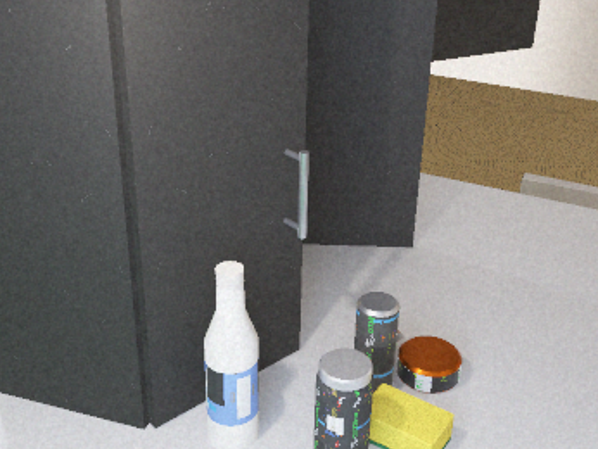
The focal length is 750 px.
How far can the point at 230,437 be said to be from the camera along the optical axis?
871 mm

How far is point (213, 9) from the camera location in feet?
2.434

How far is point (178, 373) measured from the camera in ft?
2.962

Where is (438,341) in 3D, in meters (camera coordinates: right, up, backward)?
(0.190, -0.159, -1.016)

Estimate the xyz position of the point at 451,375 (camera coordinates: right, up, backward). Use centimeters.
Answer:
(19.8, -19.5, -96.5)

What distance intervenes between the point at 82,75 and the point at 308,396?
0.492m

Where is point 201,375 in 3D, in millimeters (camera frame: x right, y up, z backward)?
(-119, -185, -931)

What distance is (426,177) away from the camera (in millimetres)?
1579

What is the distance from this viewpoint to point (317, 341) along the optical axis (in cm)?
107.0

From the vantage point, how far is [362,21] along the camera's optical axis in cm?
112.2

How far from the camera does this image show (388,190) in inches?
49.42

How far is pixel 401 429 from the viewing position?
0.861 meters

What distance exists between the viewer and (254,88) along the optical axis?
0.817 m
